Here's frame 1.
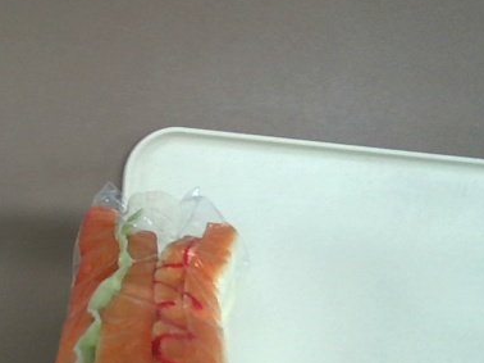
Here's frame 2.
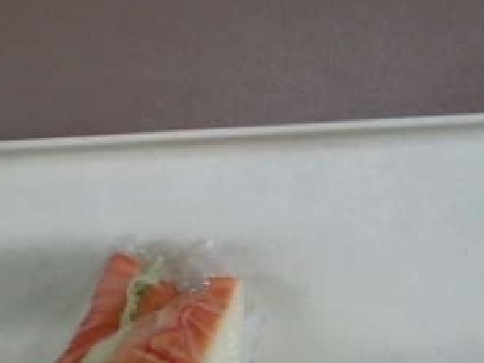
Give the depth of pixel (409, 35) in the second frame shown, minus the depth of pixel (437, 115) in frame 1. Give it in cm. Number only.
-11.6
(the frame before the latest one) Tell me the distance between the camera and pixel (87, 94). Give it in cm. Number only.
32.9
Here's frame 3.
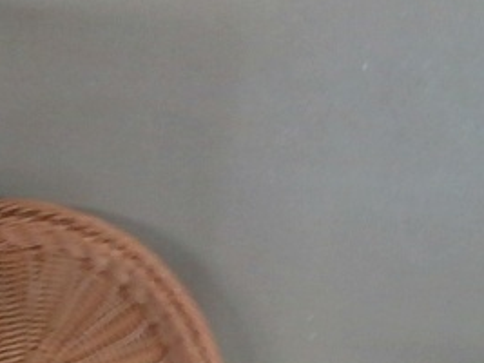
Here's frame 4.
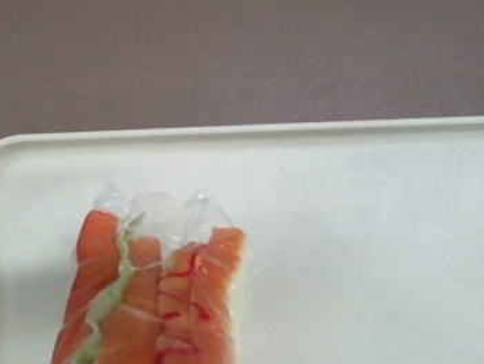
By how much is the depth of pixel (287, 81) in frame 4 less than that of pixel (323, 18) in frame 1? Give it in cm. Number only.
8.8
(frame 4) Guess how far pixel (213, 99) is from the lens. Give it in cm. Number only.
25.6
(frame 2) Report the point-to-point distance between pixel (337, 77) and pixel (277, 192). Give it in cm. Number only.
5.0
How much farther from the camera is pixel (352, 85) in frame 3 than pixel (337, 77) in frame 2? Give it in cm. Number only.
27.7
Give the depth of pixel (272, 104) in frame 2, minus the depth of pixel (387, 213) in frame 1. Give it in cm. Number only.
-11.6
